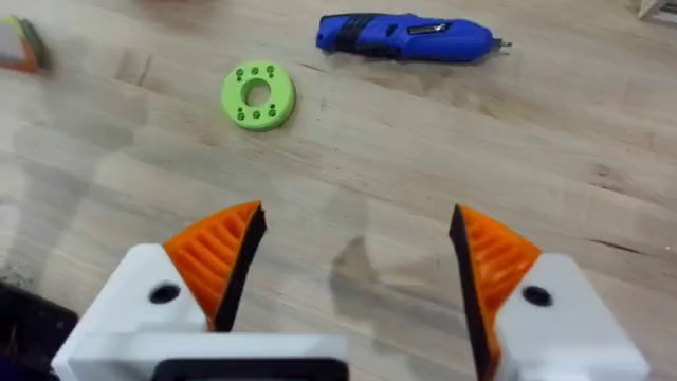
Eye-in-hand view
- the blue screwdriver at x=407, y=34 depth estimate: 17.5 in
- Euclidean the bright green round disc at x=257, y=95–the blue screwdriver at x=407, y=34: 7.8 in
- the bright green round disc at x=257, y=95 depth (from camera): 19.3 in
